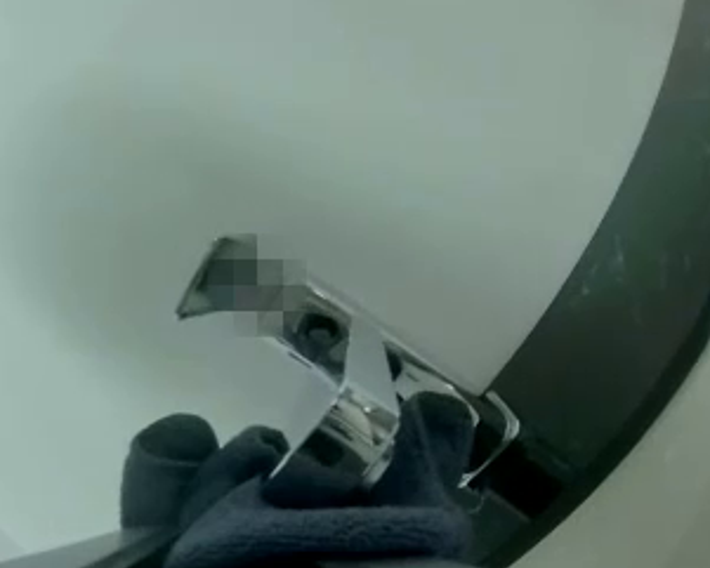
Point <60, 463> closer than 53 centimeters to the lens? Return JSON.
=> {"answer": true}
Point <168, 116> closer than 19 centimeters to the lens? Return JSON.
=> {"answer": false}
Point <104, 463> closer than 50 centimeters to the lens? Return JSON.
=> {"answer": true}
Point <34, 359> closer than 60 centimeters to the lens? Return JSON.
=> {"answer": true}
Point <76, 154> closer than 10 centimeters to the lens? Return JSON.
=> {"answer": false}
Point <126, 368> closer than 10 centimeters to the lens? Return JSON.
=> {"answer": false}
